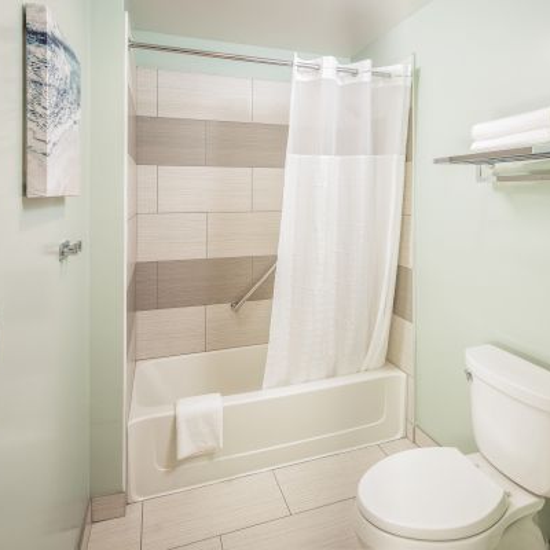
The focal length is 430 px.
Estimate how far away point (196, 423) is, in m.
2.002
